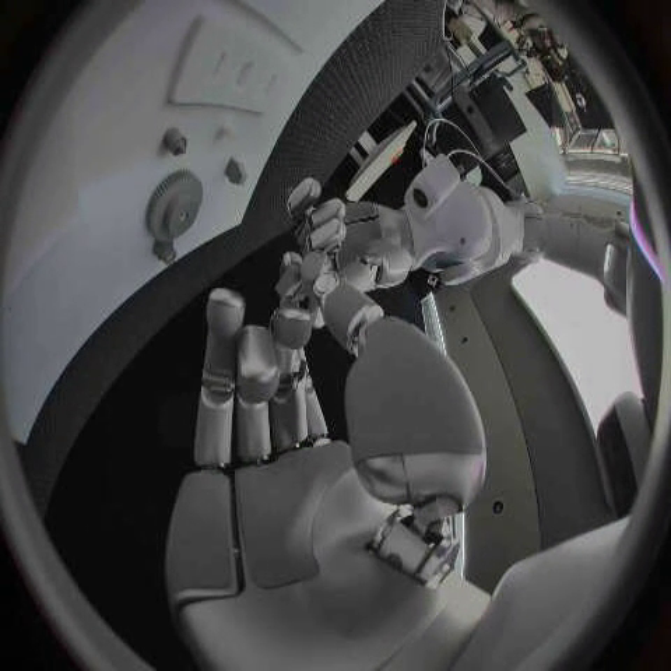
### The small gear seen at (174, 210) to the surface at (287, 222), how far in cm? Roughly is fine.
47 cm

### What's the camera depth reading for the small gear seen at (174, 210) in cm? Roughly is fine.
11 cm

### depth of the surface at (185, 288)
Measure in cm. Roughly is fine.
25 cm

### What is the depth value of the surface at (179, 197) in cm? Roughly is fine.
11 cm

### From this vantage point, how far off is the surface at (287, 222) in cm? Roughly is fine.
54 cm

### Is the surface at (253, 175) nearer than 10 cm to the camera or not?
no

